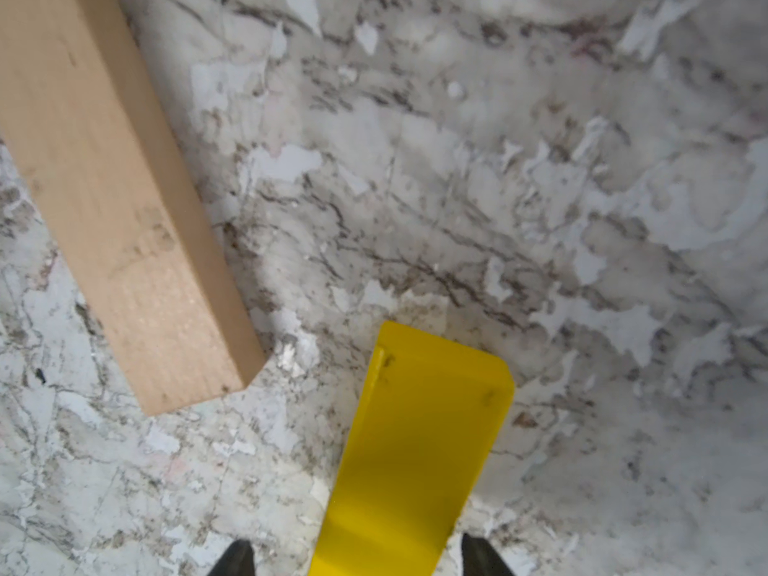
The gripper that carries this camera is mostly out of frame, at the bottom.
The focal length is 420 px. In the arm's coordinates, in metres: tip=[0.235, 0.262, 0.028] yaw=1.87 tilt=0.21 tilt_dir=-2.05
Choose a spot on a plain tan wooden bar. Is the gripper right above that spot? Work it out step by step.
Plain tan wooden bar: pixel (32, 18)
Spot straight below the gripper: (354, 539)
Gap right in the picture ≈ -0.061 m
Gap up in the picture ≈ 0.105 m
Picture right, in the arm's axes = (cos(yaw), sin(yaw)) = (cos(1.87), sin(1.87)) = (-0.295, 0.956)
Picture up, in the arm's axes = (-sin(yaw), cos(yaw)) = (-0.956, -0.295)
Move = gap right · picture right + gap up · picture up = -0.061 · (-0.295, 0.956) + 0.105 · (-0.956, -0.295) = (-0.082, -0.089) m
New position = tip + move = (0.235, 0.262) + (-0.082, -0.089) = (0.153, 0.173) m
Length of the move = √((-0.082)² + (-0.089)²) = 0.121 m
Lined up (within 0.02 m)? 0.121 ≥ 0.02, so no
